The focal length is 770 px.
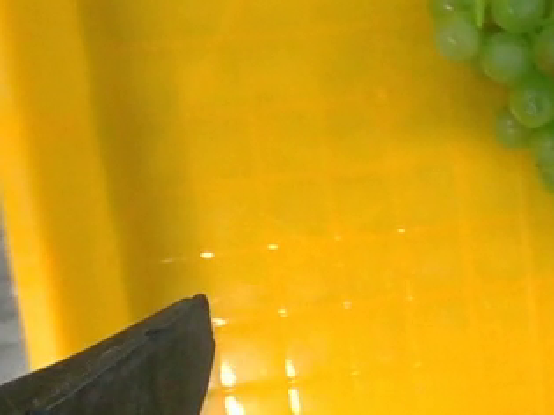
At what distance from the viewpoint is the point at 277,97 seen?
30.2cm

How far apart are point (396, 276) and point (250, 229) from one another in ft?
0.200

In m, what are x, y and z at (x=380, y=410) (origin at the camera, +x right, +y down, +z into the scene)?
(0.043, 0.084, 0.313)

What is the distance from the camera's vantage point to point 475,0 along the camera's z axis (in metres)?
0.256

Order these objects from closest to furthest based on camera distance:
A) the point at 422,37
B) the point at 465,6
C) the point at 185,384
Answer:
the point at 185,384, the point at 465,6, the point at 422,37

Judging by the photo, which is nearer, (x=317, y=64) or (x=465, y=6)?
(x=465, y=6)

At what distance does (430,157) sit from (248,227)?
0.077 metres

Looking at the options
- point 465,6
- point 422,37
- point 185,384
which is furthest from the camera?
point 422,37

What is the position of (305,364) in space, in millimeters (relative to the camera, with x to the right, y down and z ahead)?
(12, 64, 314)

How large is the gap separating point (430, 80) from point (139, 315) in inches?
5.76

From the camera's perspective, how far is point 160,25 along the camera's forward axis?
0.996 ft

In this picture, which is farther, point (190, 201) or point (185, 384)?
point (190, 201)

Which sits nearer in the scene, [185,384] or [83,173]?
[185,384]

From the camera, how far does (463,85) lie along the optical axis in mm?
294

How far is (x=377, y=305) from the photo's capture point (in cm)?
30.8

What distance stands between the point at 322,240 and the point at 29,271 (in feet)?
0.350

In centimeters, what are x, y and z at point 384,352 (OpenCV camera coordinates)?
(4.4, 5.9, 31.0)

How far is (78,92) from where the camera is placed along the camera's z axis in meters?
0.294

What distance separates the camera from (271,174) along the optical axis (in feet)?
1.004

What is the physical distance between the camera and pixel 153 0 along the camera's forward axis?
0.303m

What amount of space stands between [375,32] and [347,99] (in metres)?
0.028

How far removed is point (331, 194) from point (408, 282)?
0.155 ft

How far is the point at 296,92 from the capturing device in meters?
0.301
